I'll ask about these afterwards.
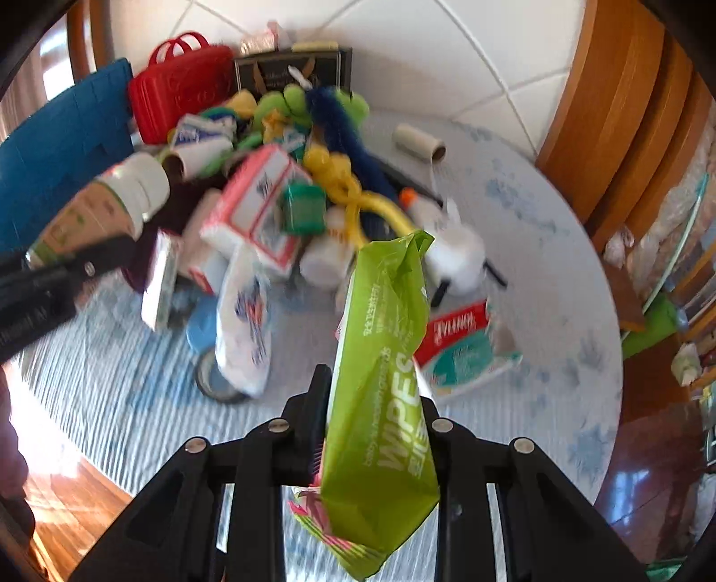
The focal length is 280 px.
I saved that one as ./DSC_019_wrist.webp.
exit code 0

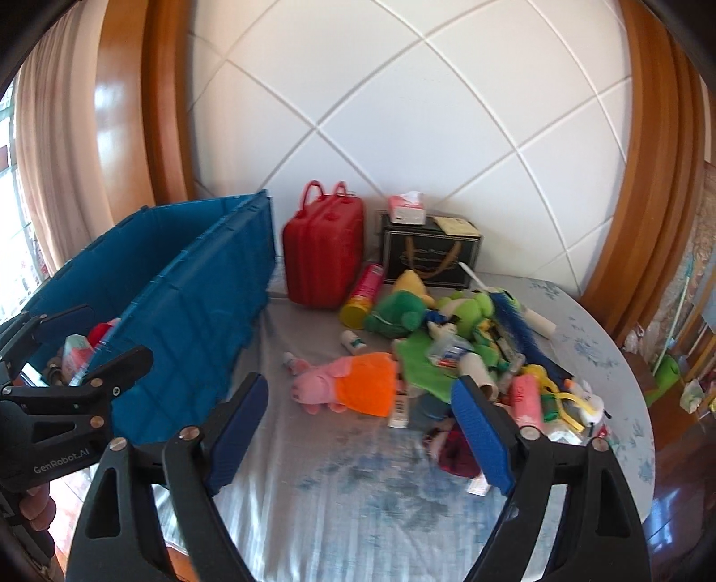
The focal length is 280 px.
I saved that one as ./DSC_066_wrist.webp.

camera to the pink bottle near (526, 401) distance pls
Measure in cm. 37.5
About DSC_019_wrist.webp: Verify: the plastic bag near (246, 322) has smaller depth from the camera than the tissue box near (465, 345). Yes
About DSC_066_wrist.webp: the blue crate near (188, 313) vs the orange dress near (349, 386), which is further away orange dress
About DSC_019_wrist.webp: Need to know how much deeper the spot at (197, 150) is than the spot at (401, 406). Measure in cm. 15.9
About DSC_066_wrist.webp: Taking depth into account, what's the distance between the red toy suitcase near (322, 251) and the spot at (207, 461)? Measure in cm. 52.9
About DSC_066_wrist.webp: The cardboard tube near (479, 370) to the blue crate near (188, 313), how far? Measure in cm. 43.9
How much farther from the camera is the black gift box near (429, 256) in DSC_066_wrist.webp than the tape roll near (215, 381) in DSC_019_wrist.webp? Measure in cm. 50.7
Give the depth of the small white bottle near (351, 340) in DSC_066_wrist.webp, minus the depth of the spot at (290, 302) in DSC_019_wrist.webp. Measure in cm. 30.8
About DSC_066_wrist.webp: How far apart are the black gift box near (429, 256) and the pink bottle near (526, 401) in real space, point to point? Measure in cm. 46.3
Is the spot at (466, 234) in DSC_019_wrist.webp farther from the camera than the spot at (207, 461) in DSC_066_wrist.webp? Yes
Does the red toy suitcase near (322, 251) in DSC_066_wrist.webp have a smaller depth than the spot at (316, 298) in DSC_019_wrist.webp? No
